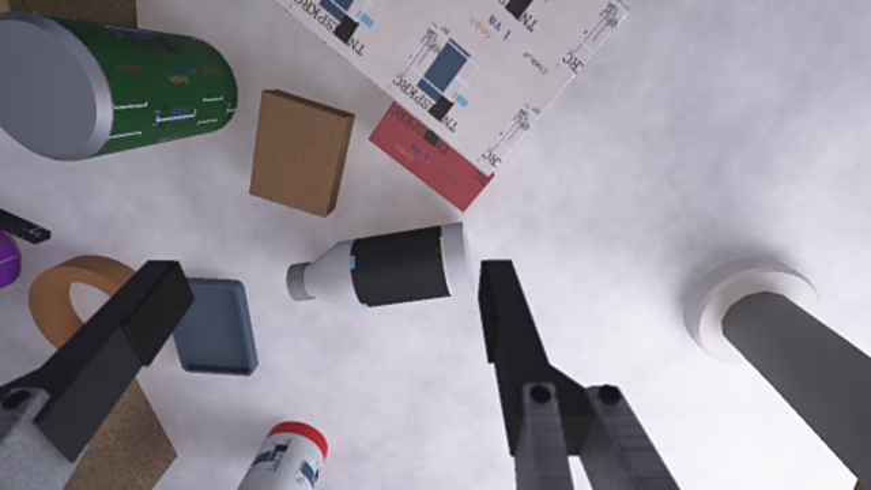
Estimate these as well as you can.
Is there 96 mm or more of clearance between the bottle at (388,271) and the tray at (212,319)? no
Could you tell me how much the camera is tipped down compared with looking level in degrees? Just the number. 67
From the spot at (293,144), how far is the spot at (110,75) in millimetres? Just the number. 109
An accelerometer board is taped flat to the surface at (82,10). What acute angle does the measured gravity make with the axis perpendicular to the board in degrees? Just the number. 90
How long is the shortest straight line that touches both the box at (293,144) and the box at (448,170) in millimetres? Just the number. 16
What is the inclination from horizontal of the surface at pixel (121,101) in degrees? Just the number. 90
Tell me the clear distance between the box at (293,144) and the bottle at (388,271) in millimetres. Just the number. 21
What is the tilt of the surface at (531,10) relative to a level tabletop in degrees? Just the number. 0
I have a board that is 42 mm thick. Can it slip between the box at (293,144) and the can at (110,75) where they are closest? no
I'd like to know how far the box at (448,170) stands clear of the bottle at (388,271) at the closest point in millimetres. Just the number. 6
